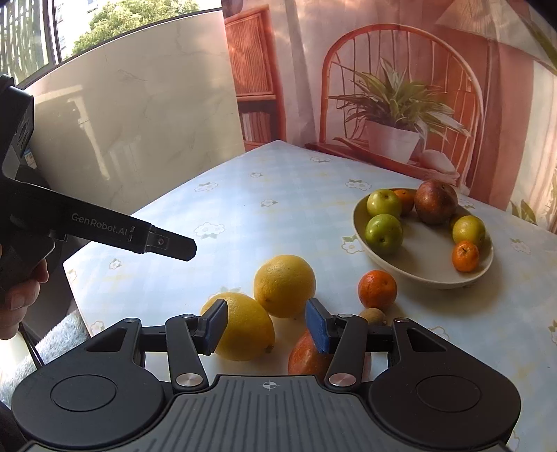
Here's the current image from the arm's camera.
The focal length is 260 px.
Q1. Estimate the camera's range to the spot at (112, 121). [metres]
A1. 0.848

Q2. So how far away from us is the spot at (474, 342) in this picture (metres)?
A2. 0.178

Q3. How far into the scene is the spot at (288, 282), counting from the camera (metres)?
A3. 0.211

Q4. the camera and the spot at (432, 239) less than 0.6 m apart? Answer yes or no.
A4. Yes

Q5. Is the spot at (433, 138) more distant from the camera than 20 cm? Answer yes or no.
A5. Yes

